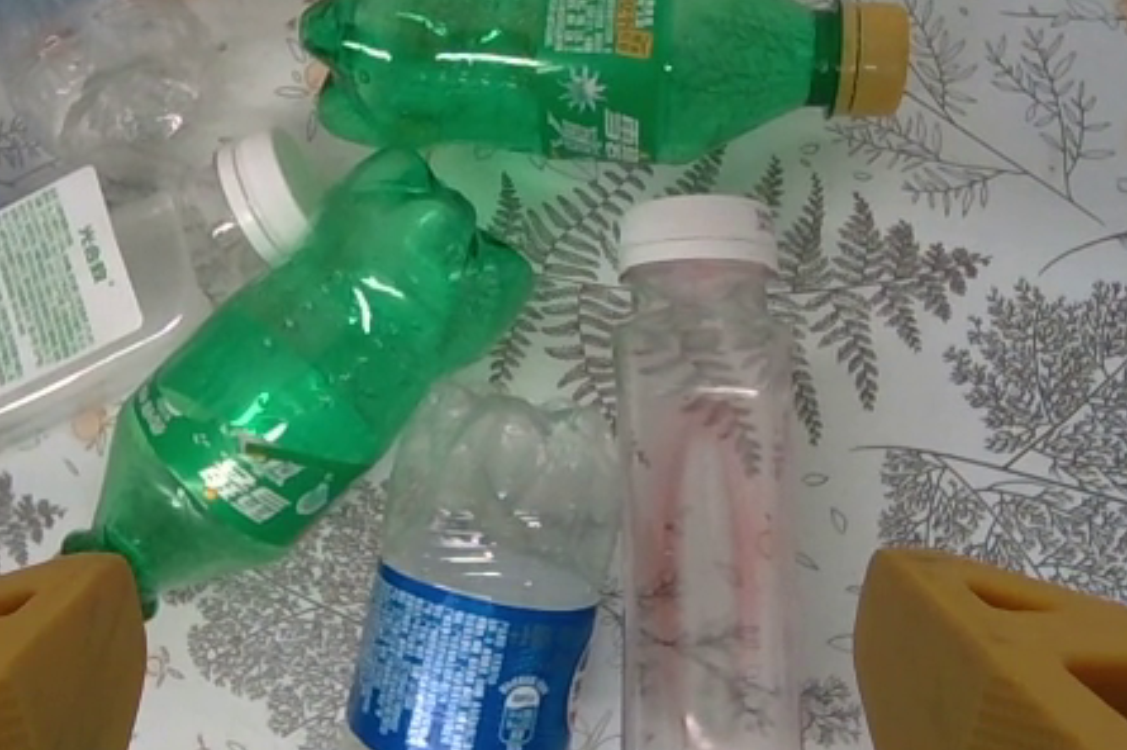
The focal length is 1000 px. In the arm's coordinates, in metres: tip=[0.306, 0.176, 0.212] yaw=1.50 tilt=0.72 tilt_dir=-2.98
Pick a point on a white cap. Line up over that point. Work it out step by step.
White cap: at (685, 226)
Going straight down, the gripper lands at: (623, 531)
Offset right in the image ≈ 0.018 m
Offset up in the image ≈ 0.071 m
Image right, in the arm's axes = (cos(yaw), sin(yaw)) = (cos(1.50), sin(1.50)) = (0.071, 0.997)
Image up, in the arm's axes = (-sin(yaw), cos(yaw)) = (-0.997, 0.071)
Move = offset right × image right + offset up × image up = 0.018 × (0.071, 0.997) + 0.071 × (-0.997, 0.071) = (-0.070, 0.023) m
Goal = tip + move = (0.306, 0.176) + (-0.070, 0.023) = (0.236, 0.199) m
Length of the move = √((-0.070)² + 0.023²) = 0.074 m
Lined up to begin with (within 0.02 m)? 0.074 ≥ 0.02, so no
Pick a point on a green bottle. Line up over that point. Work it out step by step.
Green bottle: at (619, 49)
Going straight down, the gripper lands at: (623, 531)
Offset right in the image ≈ 0.004 m
Offset up in the image ≈ 0.116 m
Image right, in the arm's axes = (cos(yaw), sin(yaw)) = (cos(1.50), sin(1.50)) = (0.071, 0.997)
Image up, in the arm's axes = (-sin(yaw), cos(yaw)) = (-0.997, 0.071)
Move = offset right × image right + offset up × image up = 0.004 × (0.071, 0.997) + 0.116 × (-0.997, 0.071) = (-0.115, 0.012) m
Goal = tip + move = (0.306, 0.176) + (-0.115, 0.012) = (0.191, 0.188) m
Length of the move = √((-0.115)² + 0.012²) = 0.116 m
Lined up to begin with (within 0.02 m)? 0.116 ≥ 0.02, so no
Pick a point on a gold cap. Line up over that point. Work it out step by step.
Gold cap: at (877, 26)
Going straight down, the gripper lands at: (623, 531)
Offset right in the image ≈ 0.068 m
Offset up in the image ≈ 0.123 m
Image right, in the arm's axes = (cos(yaw), sin(yaw)) = (cos(1.50), sin(1.50)) = (0.071, 0.997)
Image up, in the arm's axes = (-sin(yaw), cos(yaw)) = (-0.997, 0.071)
Move = offset right × image right + offset up × image up = 0.068 × (0.071, 0.997) + 0.123 × (-0.997, 0.071) = (-0.118, 0.077) m
Goal = tip + move = (0.306, 0.176) + (-0.118, 0.077) = (0.188, 0.253) m
Length of the move = √((-0.118)² + 0.077²) = 0.141 m
Lined up to begin with (within 0.02 m)? 0.141 ≥ 0.02, so no
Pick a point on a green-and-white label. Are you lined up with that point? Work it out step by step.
Green-and-white label: at (21, 292)
Going straight down, the gripper lands at: (623, 531)
Offset right in the image ≈ -0.171 m
Offset up in the image ≈ 0.064 m
Image right, in the arm's axes = (cos(yaw), sin(yaw)) = (cos(1.50), sin(1.50)) = (0.071, 0.997)
Image up, in the arm's axes = (-sin(yaw), cos(yaw)) = (-0.997, 0.071)
Move = offset right × image right + offset up × image up = -0.171 × (0.071, 0.997) + 0.064 × (-0.997, 0.071) = (-0.076, -0.166) m
Goal = tip + move = (0.306, 0.176) + (-0.076, -0.166) = (0.230, 0.010) m
Length of the move = √((-0.076)² + (-0.166)²) = 0.183 m
Lined up (within 0.02 m)? 0.183 ≥ 0.02, so no
